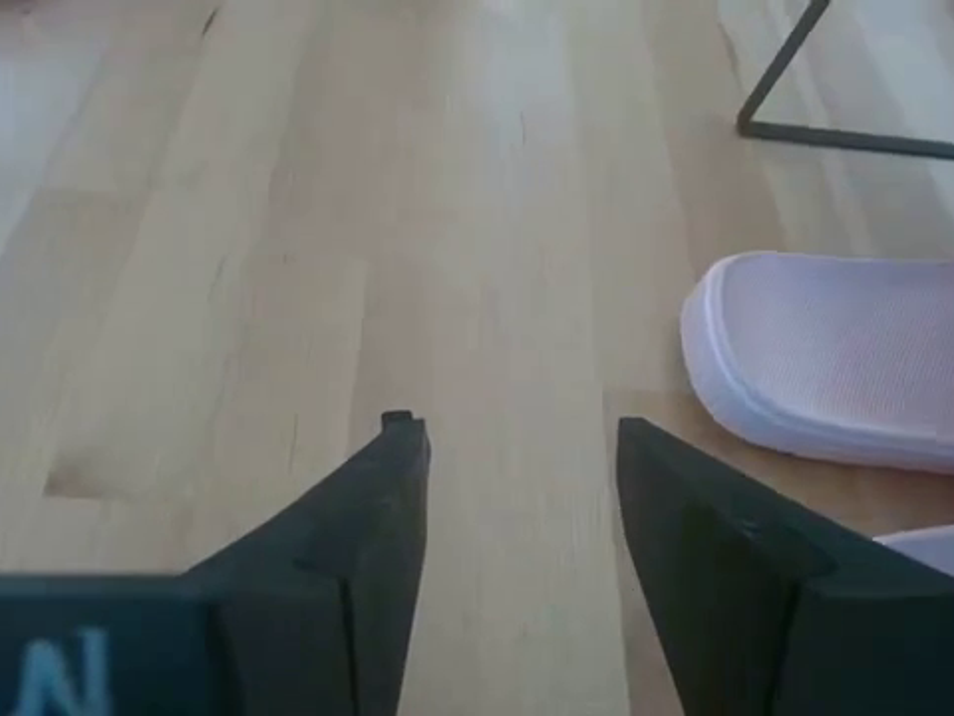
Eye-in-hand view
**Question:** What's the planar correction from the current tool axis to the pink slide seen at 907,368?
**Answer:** Right 6.4 inches, then down 1.4 inches

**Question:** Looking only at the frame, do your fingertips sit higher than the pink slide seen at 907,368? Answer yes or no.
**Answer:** No

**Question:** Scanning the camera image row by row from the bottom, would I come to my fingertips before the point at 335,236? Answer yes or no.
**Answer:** Yes

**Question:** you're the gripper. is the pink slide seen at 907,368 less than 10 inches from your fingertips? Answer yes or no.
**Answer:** Yes

